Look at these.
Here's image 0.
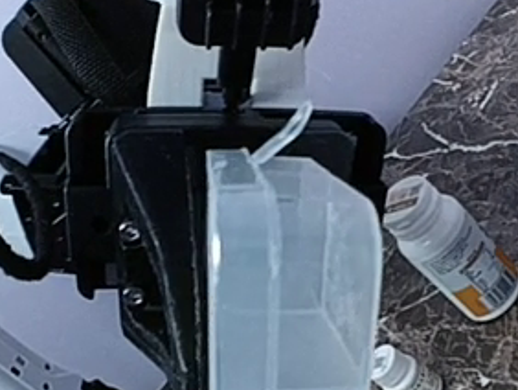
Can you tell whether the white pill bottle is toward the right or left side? right
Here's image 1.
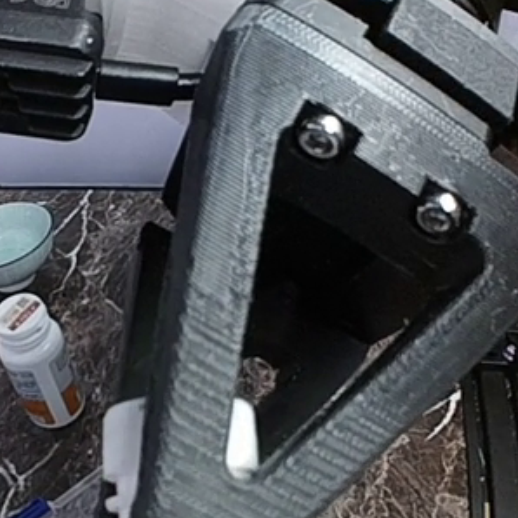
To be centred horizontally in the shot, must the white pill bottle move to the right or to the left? right
